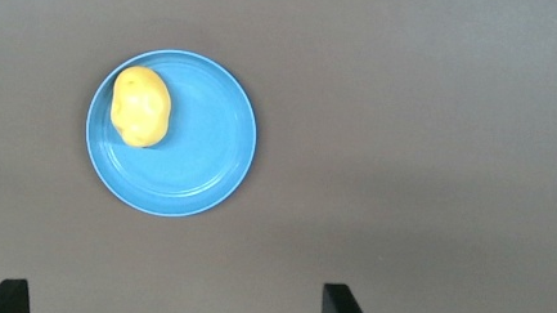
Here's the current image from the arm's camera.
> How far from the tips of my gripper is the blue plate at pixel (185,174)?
The gap is 0.450 m.
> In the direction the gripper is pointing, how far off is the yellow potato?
About 0.393 m.
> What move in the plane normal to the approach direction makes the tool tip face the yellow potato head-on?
Just 0.067 m to the left and 0.013 m up.
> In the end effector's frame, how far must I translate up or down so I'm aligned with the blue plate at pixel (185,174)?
In the gripper's own frame, the vertical correction needed to align with the blue plate at pixel (185,174) is 0.069 m down.
